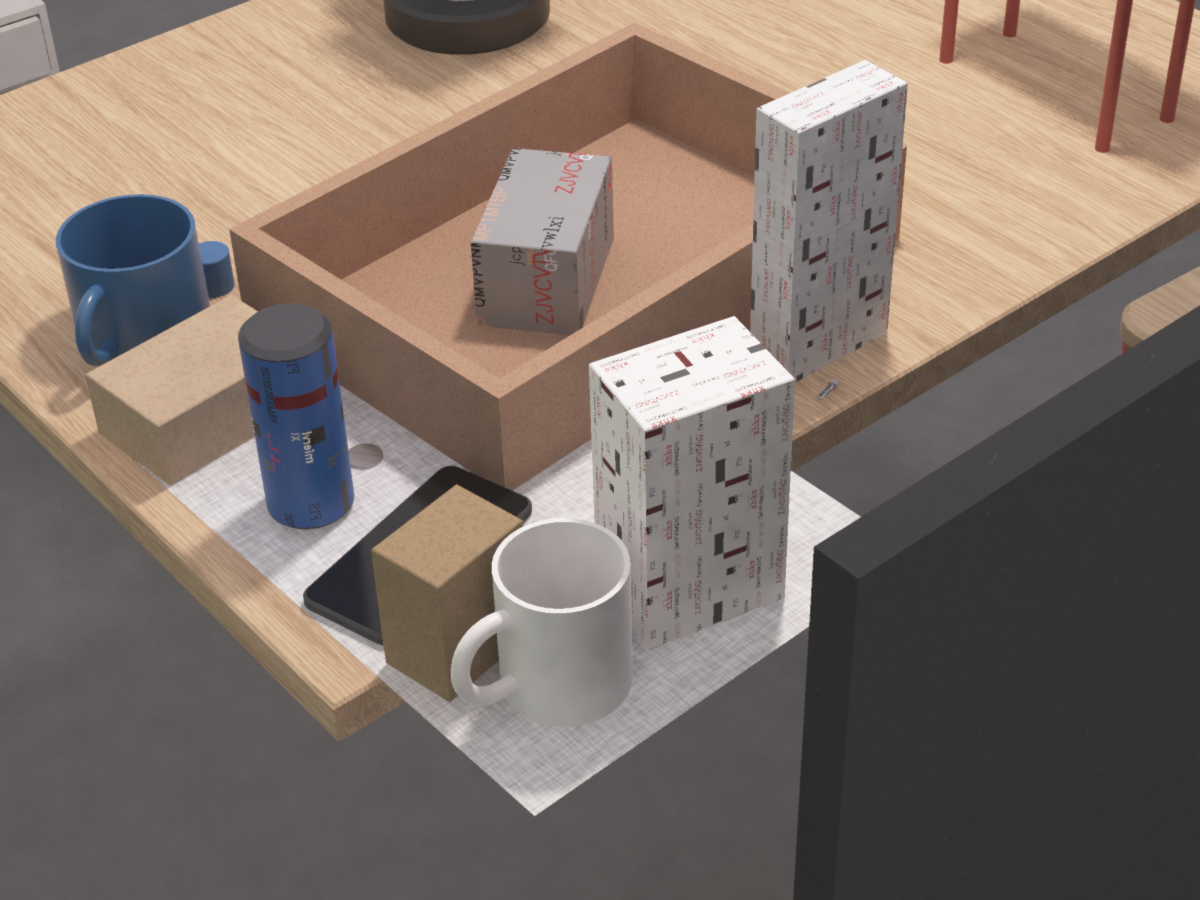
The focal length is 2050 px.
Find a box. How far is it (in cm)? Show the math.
Pixel: (439, 586)
Endpoints: (394, 667), (472, 493)
Apparent span = √((472 - 394)² + (667 - 493)²) = 191 px
Actual span ≈ 10.7 cm
Distance from the camera = focal length · actual span / apparent span = 2050 · 10.7 / 191 = 114.8 cm
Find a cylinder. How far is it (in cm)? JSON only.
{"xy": [217, 268], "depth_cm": 139.5}
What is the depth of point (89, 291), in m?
1.299
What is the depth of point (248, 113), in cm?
159.9
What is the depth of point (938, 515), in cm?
66.3
